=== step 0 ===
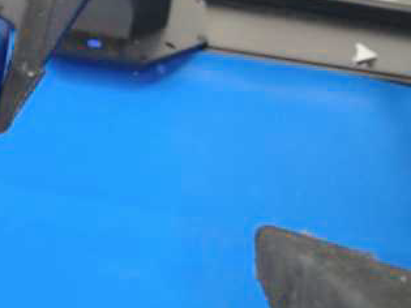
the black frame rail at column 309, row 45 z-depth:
865mm
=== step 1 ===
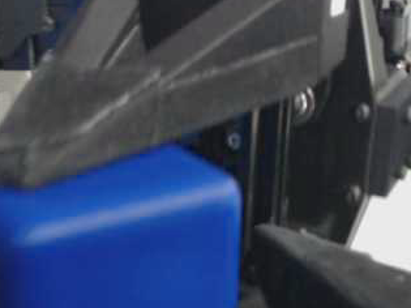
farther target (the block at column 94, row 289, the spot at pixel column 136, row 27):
the spot at pixel column 136, row 27
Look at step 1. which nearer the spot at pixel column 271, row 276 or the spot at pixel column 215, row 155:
the spot at pixel column 271, row 276
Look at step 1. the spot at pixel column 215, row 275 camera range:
138mm
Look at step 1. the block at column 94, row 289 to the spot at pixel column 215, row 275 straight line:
23mm
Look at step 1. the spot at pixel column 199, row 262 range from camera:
135mm
